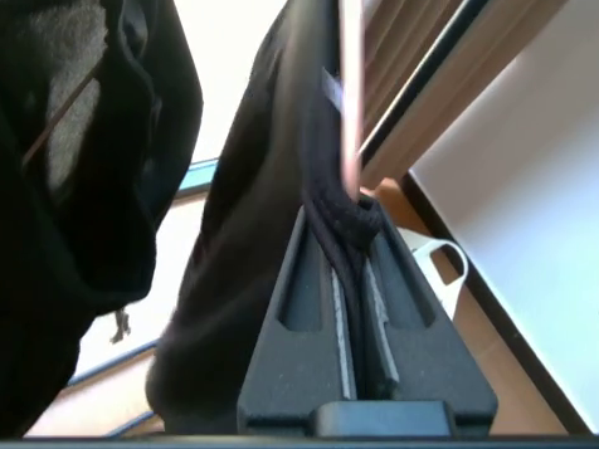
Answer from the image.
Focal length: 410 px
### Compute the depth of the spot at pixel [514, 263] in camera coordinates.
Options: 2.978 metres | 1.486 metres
1.486 metres

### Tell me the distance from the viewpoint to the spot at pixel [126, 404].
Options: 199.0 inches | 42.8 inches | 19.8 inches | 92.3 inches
42.8 inches

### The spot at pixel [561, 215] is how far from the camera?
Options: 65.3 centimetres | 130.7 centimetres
130.7 centimetres

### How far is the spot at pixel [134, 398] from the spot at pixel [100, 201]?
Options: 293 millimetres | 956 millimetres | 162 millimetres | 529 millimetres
956 millimetres

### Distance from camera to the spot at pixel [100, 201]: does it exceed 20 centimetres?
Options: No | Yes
Yes

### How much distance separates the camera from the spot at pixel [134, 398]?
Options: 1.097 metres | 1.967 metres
1.097 metres

